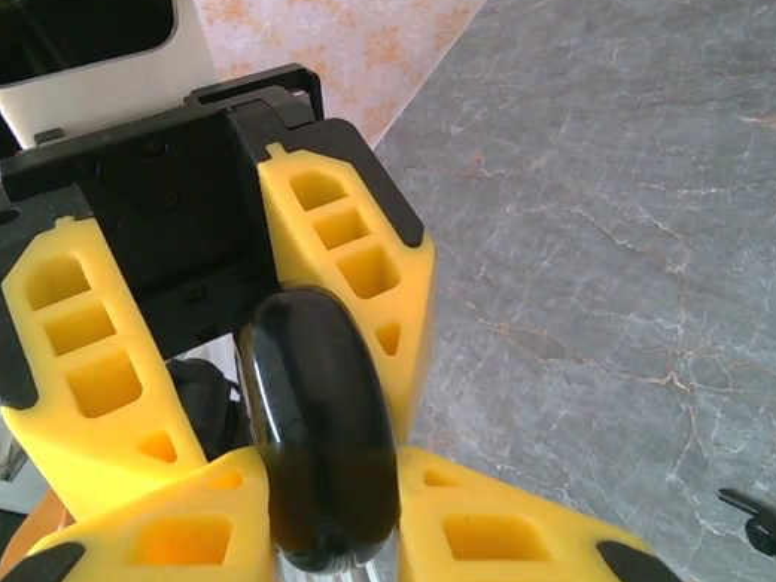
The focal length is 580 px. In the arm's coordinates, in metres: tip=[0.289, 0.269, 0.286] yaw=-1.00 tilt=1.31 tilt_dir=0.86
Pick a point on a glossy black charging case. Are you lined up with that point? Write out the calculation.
Glossy black charging case: at (317, 442)
Going straight down, the gripper lands at: (340, 477)
Offset right in the picture ~ 0.011 m, after correcting for the viewing angle (in raw pixels, the point is left of the landing spot)
Offset up in the picture ~ -0.002 m
Picture right, in the arm's axes = (cos(yaw), sin(yaw)) = (cos(-1.00), sin(-1.00)) = (0.540, -0.841)
Picture up, in the arm's axes = (-sin(yaw), cos(yaw)) = (0.841, 0.540)
Move = offset right * picture right + offset up * picture up = 0.011 * (0.540, -0.841) + (-0.002) * (0.841, 0.540) = (0.004, -0.010) m
Target = tip + move = (0.289, 0.269) + (0.004, -0.010) = (0.293, 0.259) m
Length of the move = sqrt(0.004**2 + (-0.010)**2) = 0.011 m
Lined up (within 0.02 m)? 0.011 < 0.02, so yes
